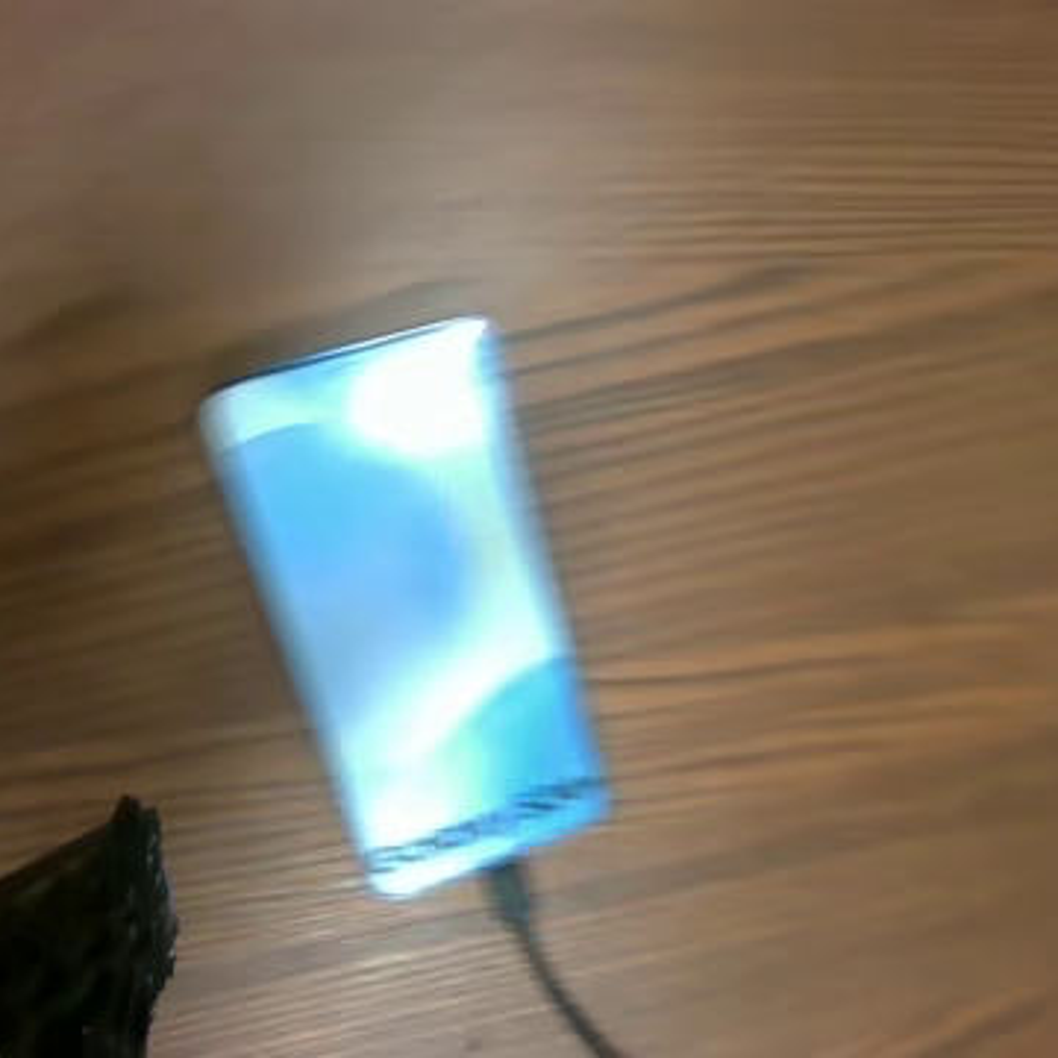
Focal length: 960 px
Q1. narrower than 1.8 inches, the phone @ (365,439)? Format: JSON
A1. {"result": false}

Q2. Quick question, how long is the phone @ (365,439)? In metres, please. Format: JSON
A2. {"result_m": 0.16}

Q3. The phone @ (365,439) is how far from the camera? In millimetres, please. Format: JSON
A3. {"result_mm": 256}

